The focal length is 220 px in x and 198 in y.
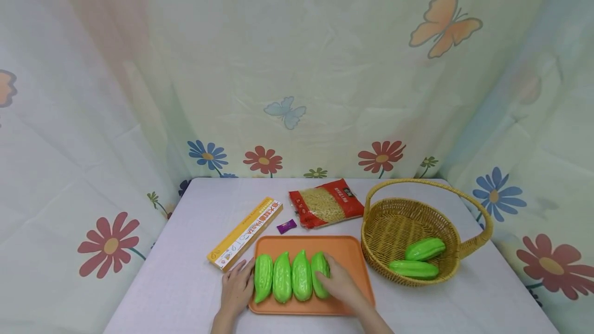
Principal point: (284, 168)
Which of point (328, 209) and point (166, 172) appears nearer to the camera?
point (328, 209)

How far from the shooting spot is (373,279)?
0.563m

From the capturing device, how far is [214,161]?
33.41 inches

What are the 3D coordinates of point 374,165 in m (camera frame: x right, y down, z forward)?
(0.327, -0.012, 0.804)

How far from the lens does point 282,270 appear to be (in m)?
0.557

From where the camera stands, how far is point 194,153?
0.837 metres

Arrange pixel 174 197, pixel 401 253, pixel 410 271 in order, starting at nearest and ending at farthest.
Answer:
pixel 410 271 → pixel 401 253 → pixel 174 197

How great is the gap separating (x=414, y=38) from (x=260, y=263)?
725mm

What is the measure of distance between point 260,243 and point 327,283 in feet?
0.814

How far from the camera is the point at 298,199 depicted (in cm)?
75.5

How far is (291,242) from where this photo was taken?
2.197 feet

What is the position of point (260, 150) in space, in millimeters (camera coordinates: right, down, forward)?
(-91, -68, 800)

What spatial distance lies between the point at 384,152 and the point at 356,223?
286 mm

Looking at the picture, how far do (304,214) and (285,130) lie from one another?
1.009ft

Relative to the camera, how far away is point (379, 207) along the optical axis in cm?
68.9

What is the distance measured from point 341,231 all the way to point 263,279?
0.274m

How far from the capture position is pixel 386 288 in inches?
21.51

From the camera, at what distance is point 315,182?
2.889 ft

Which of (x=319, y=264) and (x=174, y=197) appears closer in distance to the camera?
(x=319, y=264)

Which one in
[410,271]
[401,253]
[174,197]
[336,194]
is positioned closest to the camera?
[410,271]

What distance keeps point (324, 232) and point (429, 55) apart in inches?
23.50

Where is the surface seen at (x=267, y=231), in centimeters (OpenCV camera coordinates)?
(-5.5, 22.2, 69.4)

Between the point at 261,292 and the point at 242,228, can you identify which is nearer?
the point at 261,292
